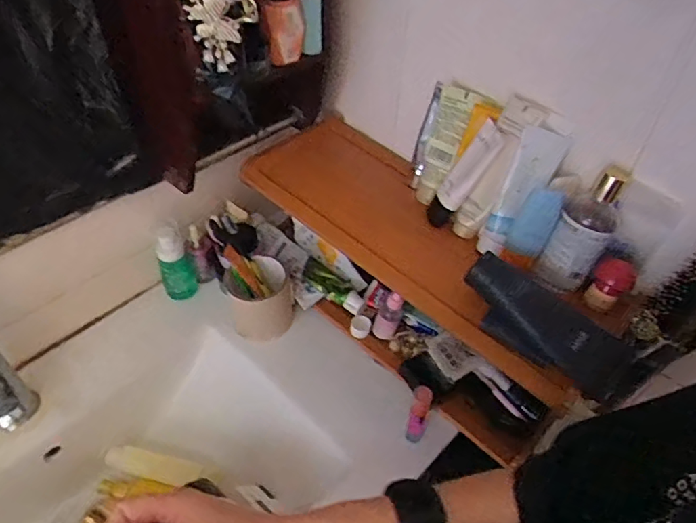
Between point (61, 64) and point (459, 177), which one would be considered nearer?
point (61, 64)

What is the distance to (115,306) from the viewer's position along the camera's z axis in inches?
28.80

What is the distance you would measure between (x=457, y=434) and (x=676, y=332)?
0.270 metres

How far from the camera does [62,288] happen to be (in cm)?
69.7

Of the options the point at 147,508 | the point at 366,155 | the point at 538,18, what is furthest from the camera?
the point at 366,155

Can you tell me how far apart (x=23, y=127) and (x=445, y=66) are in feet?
1.571

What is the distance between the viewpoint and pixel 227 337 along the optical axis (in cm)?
73.0

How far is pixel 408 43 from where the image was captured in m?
0.667

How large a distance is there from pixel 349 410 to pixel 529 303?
0.281m

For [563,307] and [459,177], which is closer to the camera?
[563,307]

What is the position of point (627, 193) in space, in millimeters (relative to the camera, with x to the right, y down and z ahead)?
(280, -68, 525)

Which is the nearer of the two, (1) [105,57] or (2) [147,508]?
(2) [147,508]

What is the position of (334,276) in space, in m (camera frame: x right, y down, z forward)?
(-0.019, 0.021, 0.743)

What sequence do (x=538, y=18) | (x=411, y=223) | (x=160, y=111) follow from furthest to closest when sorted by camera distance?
1. (x=411, y=223)
2. (x=160, y=111)
3. (x=538, y=18)

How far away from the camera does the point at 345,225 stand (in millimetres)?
636

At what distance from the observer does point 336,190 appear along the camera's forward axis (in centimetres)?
68.2

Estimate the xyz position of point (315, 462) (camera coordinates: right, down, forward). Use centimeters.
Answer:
(-4.0, 25.0, 65.3)

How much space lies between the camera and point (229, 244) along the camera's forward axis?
2.268ft

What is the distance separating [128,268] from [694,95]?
708mm

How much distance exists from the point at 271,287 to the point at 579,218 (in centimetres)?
40.0

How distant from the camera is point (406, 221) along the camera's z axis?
651 millimetres

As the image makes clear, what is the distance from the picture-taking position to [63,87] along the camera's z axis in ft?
1.722

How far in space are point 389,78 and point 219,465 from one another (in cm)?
57.9
